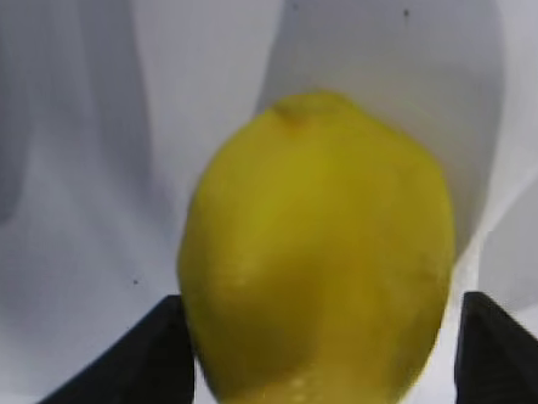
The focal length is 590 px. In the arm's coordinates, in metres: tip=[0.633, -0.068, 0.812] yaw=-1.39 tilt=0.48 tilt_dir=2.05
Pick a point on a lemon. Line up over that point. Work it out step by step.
Lemon: at (317, 323)
Where the gripper would land: (320, 334)
Offset right in the picture: about 0.005 m
Offset up in the picture: about 0.016 m
Picture right, in the arm's axes = (cos(yaw), sin(yaw)) = (cos(-1.39), sin(-1.39)) = (0.180, -0.984)
Picture up, in the arm's axes = (-sin(yaw), cos(yaw)) = (0.984, 0.180)
Move = offset right * picture right + offset up * picture up = 0.005 * (0.180, -0.984) + 0.016 * (0.984, 0.180) = (0.017, -0.002) m
New position = tip + move = (0.633, -0.068) + (0.017, -0.002) = (0.650, -0.070) m
Length of the move = sqrt(0.017^2 + (-0.002)^2) = 0.017 m
Lined up before the move (within 0.02 m)? 0.017 < 0.02, so yes
